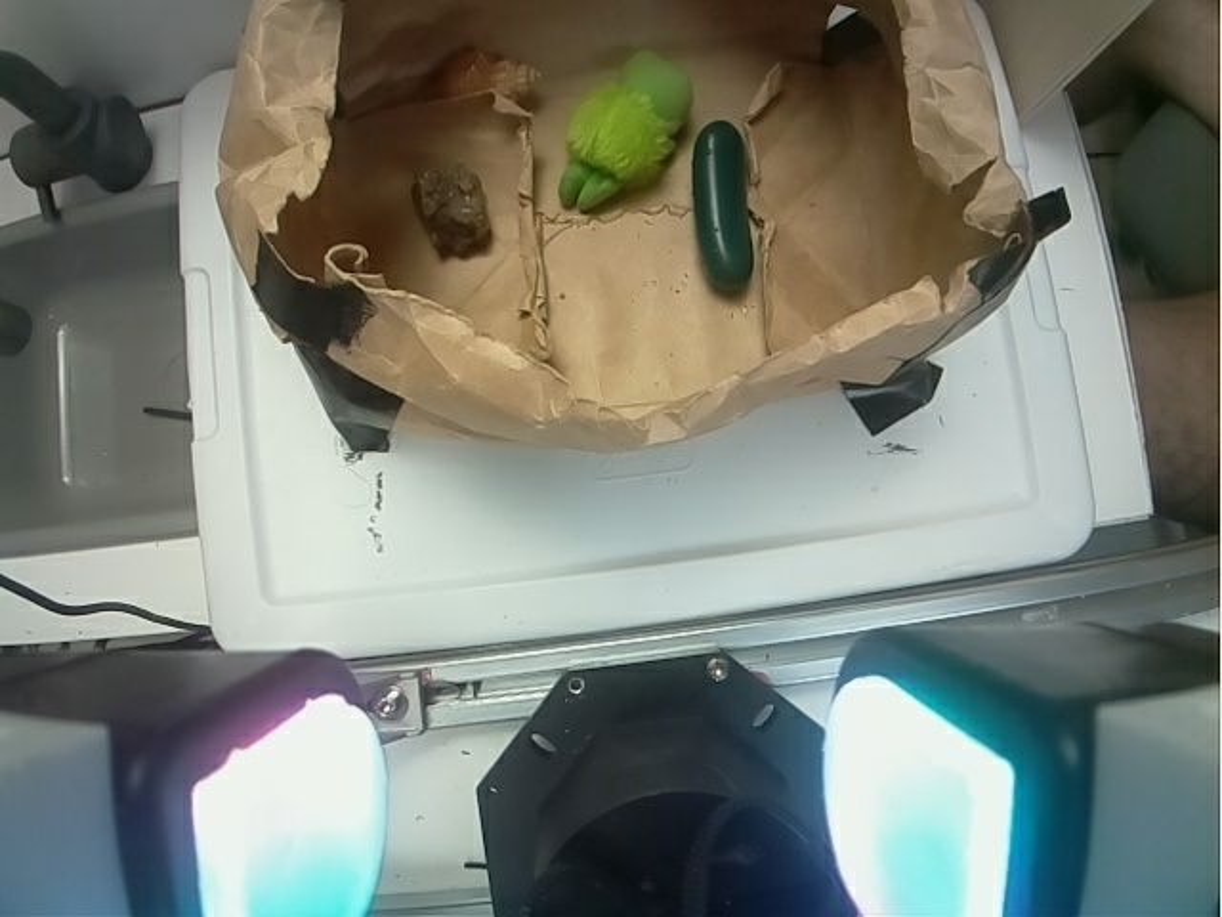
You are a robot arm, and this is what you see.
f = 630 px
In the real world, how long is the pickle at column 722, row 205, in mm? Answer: 77
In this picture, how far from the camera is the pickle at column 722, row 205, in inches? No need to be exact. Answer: 11
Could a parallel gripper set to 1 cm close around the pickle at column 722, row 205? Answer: No.
